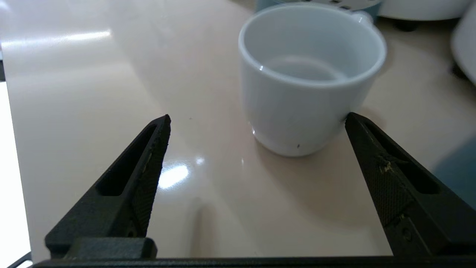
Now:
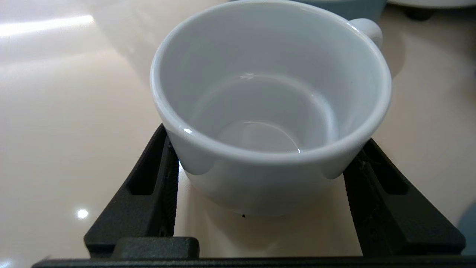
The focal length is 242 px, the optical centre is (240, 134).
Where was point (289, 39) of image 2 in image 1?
[307, 31]
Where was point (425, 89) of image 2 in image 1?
[410, 81]
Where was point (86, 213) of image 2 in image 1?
hidden
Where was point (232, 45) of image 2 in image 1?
[267, 34]
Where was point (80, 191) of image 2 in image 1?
hidden
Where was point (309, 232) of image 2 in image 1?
[320, 177]
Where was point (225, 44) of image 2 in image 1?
[263, 33]
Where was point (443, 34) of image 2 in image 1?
[425, 42]
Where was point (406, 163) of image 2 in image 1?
[394, 133]
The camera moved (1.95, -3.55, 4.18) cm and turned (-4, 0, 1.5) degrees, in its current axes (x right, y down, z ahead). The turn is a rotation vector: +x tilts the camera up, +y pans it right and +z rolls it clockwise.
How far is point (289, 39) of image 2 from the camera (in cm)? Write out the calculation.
Same point in image 1: (307, 31)
Lens distortion: small
Corrected for the turn = (307, 31) rotated by (4, 0, -1.5) degrees = (306, 9)
Parallax in y = 9 − 39 = -30 px
Pixels from centre = 9 − 134 = -125 px
Depth = (focal length × move down − pixels from centre × move ahead) ÷ parallax = (242 × (-3.55) − (-125) × 4.18) ÷ (-30) = (-859.1 − (-522.5)) ÷ (-30) = -336.6 ÷ (-30) = 11.2 cm
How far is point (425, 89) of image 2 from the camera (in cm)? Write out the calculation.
Same point in image 1: (410, 81)
Lens distortion: small
Corrected for the turn = (410, 81) rotated by (4, 0, -1.5) degrees = (411, 58)
Parallax in y = 58 − 89 = -31 px
Pixels from centre = 58 − 134 = -76 px
Depth = (focal length × move down − pixels from centre × move ahead) ÷ parallax = (242 × (-3.55) − (-76) × 4.18) ÷ (-31) = (-859.1 − (-317.68)) ÷ (-31) = -541.42 ÷ (-31) = 17.5 cm
